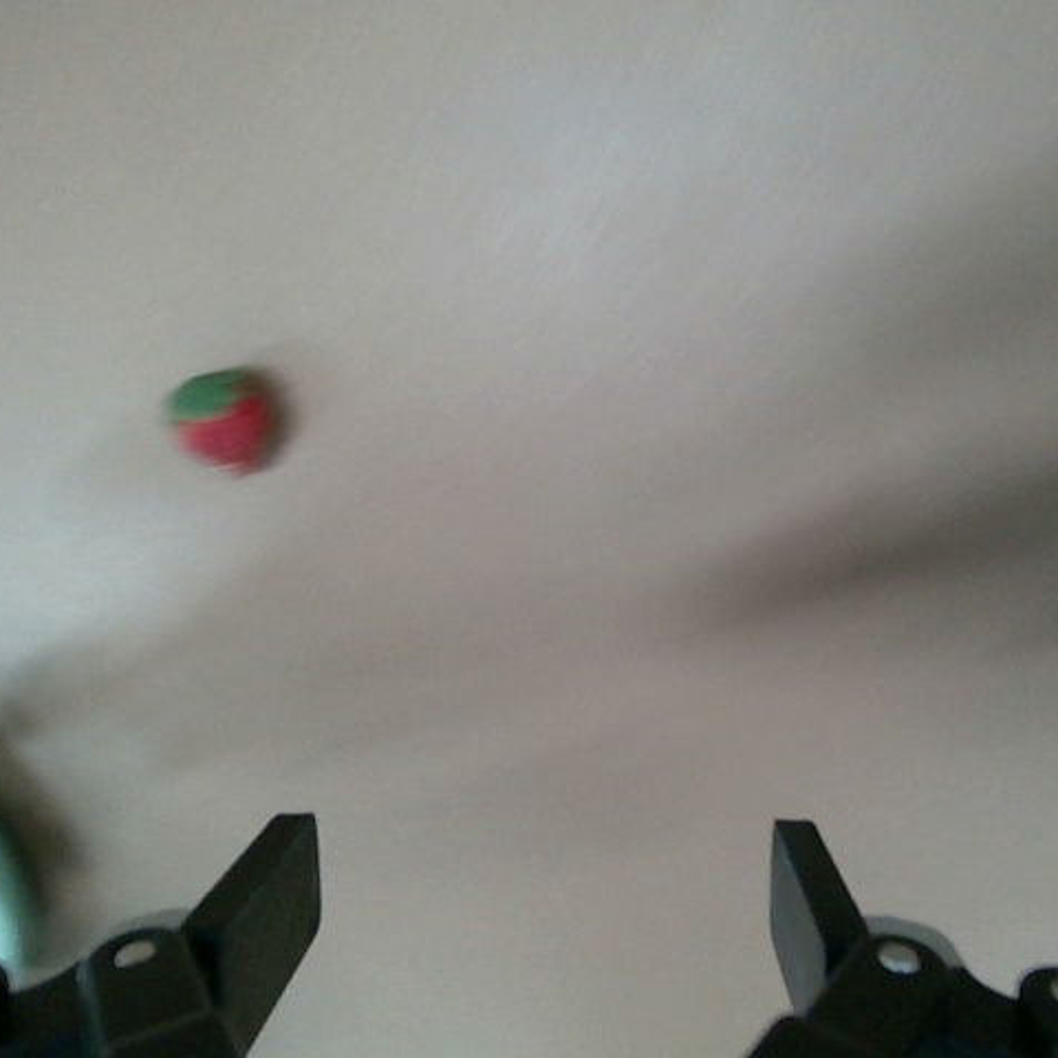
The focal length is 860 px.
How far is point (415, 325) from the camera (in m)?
0.265
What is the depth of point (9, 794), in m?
0.417
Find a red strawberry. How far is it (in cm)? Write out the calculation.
Pixel: (221, 408)
Edge pixels: (173, 420), (274, 420)
Span in pixels = 274 − 173 = 101 px
True span ≈ 3.3 cm
Depth = focal length × true span / span in pixels = 860 × 3.3 / 101 = 28.1 cm
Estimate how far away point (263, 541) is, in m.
0.313
